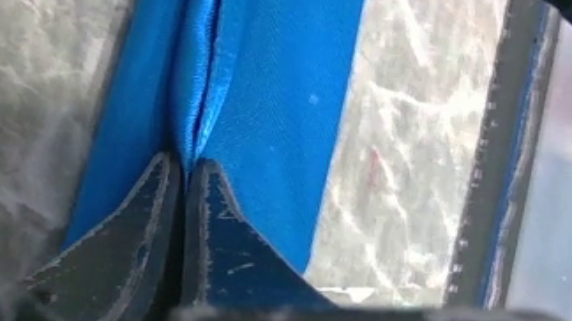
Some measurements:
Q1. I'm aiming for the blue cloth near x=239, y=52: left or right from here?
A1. Should be right.

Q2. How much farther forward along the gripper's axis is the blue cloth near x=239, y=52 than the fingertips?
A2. Something like 39 millimetres.

